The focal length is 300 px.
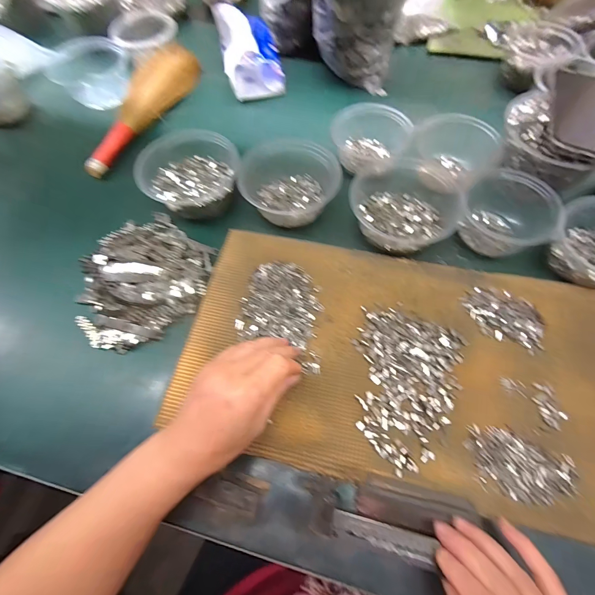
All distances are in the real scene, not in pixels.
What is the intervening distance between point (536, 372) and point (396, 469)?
0.189 metres

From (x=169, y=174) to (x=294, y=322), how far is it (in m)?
0.294

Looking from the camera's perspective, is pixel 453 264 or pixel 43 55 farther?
pixel 43 55

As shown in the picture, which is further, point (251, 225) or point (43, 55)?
point (43, 55)

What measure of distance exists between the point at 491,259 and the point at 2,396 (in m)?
0.621

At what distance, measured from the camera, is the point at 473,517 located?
274mm

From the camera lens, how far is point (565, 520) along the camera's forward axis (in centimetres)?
27.0

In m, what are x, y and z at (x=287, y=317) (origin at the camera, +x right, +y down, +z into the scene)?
(-0.011, 0.023, 0.357)

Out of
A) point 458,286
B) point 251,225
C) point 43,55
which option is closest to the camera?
point 458,286

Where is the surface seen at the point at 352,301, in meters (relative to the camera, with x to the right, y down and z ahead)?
(0.068, 0.005, 0.369)

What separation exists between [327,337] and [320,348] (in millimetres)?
17

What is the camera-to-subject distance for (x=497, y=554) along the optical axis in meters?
0.235

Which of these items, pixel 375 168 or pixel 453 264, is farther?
pixel 375 168

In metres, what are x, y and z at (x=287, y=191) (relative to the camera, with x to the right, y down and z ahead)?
(-0.015, -0.158, 0.450)

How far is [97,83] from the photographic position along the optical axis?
1.815 ft

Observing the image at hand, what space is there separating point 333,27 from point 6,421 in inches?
28.07

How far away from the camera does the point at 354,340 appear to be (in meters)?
0.349

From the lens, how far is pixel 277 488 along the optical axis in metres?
0.293

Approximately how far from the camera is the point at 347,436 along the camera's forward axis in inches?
12.02

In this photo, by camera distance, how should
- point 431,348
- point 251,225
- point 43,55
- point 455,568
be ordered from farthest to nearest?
point 43,55 → point 251,225 → point 431,348 → point 455,568

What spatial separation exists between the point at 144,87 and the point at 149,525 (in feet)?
2.023

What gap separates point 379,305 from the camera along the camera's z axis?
367 millimetres

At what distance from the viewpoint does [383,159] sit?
1.530 feet
